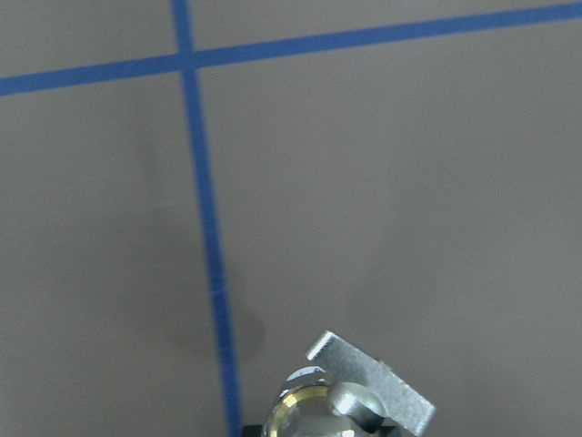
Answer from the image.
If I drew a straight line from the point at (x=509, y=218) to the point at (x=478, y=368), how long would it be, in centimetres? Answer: 9.9 centimetres.
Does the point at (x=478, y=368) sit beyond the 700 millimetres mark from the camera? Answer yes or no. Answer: No.
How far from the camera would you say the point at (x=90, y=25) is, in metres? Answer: 0.248 metres.
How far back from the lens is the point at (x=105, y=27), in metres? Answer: 0.249 metres.
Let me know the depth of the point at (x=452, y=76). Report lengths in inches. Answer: 10.5 inches.
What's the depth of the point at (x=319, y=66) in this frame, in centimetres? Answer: 26.0 centimetres.
